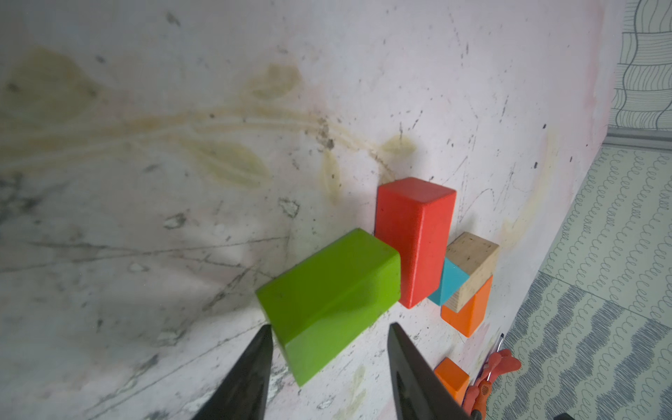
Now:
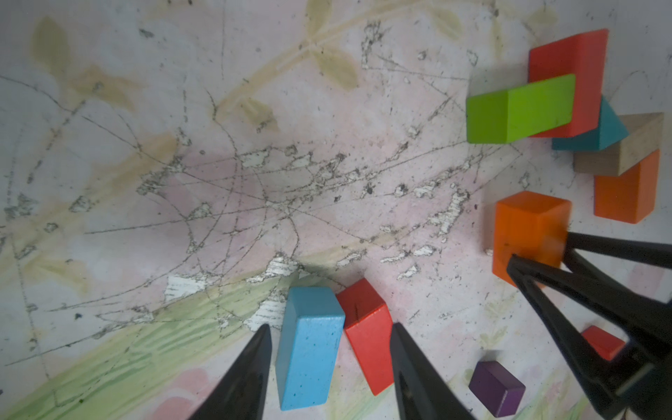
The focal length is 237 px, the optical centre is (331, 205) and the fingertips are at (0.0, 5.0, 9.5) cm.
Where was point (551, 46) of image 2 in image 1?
[399, 193]
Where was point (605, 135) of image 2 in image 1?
[445, 292]
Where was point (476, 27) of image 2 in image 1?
[295, 165]
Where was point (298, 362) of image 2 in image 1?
out of view
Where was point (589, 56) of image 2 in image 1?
[431, 225]
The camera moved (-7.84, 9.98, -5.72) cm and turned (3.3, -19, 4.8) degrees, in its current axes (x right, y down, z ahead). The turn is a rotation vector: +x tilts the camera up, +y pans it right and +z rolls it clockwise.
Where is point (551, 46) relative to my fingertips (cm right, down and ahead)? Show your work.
In image 1: (399, 193)
Lens distortion: small
Without the rotation = (399, 193) rotated by (-3.3, 19, -4.8) degrees = (496, 196)
Disparity in y = 196 - 46 = 150 px
Pixels from centre = 196 - 205 = -9 px
Depth = (focal length * move down - pixels from centre * move ahead) / disparity = (237 * 9.98 - (-9) * (-5.72)) / 150 = (2365.26 - 51.48) / 150 = 2313.78 / 150 = 15.4 cm
Right of the camera: about 14.4 cm
Down from the camera: about -9.7 cm
Offset = (right, down, depth) - fingertips = (14.4, -9.7, 15.4) - (0.0, 5.0, 9.5) = (14.4, -14.7, 5.9) cm
Between the fingers? no
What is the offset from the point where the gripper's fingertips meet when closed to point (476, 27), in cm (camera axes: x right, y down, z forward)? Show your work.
In image 1: (295, 165)
Lens distortion: small
Without the rotation = (295, 165) rotated by (-3.3, 19, -4.8) degrees = (372, 179)
Disparity in y = 179 - 27 = 152 px
Pixels from centre = 179 - 205 = -26 px
Depth = (focal length * move down - pixels from centre * move ahead) / disparity = (237 * 9.98 - (-26) * (-5.72)) / 152 = (2365.26 - 148.72) / 152 = 2216.54 / 152 = 14.6 cm
Right of the camera: about 9.0 cm
Down from the camera: about -10.3 cm
Offset = (right, down, depth) - fingertips = (9.0, -10.3, 14.6) - (0.0, 5.0, 9.5) = (9.0, -15.3, 5.1) cm
Between the fingers? no
